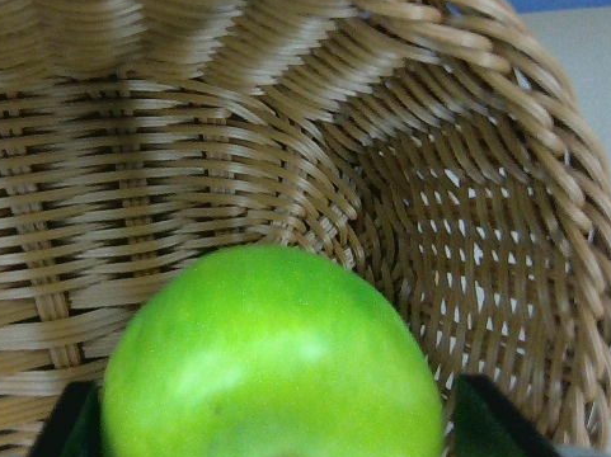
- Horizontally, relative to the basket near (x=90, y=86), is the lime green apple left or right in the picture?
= right
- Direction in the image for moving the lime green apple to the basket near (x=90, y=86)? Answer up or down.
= up
